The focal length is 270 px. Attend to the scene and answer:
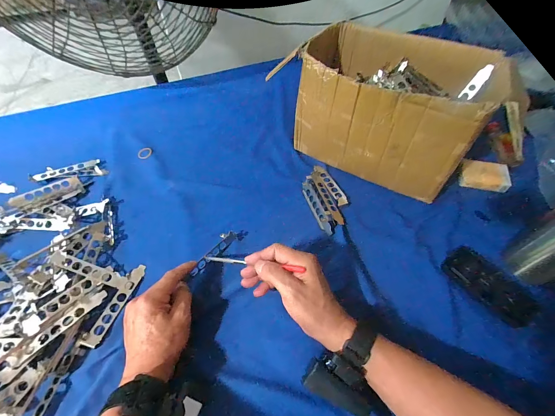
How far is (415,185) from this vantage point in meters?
0.465

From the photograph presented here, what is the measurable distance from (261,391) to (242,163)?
0.402m

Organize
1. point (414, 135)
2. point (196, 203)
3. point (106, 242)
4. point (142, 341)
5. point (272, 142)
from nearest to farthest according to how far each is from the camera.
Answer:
1. point (142, 341)
2. point (414, 135)
3. point (106, 242)
4. point (196, 203)
5. point (272, 142)

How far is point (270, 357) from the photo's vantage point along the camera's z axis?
13.29 inches

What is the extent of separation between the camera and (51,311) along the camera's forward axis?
36.6cm

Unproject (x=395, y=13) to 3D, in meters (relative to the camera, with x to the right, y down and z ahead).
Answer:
(0.511, -0.844, 1.159)

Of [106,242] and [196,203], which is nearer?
[106,242]

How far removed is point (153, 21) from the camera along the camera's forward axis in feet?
2.111

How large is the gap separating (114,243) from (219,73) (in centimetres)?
63.2

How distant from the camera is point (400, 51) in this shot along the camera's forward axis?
1.650ft

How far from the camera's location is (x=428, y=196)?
47.2 cm

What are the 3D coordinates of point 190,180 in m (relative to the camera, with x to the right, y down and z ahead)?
(-0.178, -0.056, 0.545)

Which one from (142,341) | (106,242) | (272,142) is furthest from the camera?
(272,142)

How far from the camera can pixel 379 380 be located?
28.1cm

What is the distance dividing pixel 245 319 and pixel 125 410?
15.8cm

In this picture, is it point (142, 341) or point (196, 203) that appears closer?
point (142, 341)

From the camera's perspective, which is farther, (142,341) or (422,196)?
(422,196)

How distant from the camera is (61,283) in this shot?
0.385 meters

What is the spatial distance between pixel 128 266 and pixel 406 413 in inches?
16.32

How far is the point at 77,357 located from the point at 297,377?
28.2 centimetres

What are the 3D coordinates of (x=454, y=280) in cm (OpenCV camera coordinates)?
(25.6, 10.4, 38.7)

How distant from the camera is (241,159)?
56.9 cm

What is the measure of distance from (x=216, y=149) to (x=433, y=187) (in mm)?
441
